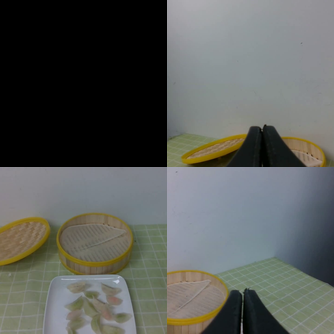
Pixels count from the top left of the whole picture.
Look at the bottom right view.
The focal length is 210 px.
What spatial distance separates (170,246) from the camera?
0.691m

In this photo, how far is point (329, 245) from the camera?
4.942 feet

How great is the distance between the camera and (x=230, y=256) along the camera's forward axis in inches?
35.43

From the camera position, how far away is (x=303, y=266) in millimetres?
1371

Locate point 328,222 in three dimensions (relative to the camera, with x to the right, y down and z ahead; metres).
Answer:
(0.489, -0.179, 1.357)

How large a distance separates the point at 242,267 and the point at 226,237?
18.5 centimetres

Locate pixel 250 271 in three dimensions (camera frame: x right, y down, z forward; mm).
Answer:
(-1, 95, 926)

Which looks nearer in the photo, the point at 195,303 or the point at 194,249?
the point at 195,303

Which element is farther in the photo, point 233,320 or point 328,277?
point 328,277

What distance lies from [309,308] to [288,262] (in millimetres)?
510

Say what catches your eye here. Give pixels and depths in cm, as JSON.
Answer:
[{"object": "basket", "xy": [182, 299], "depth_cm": 64.2}]

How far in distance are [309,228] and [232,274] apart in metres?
0.587

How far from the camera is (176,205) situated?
25.56 inches

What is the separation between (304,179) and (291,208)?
14.7 centimetres

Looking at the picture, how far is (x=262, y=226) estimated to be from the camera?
3.157 feet

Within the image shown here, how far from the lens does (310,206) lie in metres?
1.157

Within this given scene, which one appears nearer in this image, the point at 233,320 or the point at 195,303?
the point at 233,320

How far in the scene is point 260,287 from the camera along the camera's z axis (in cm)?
81.9
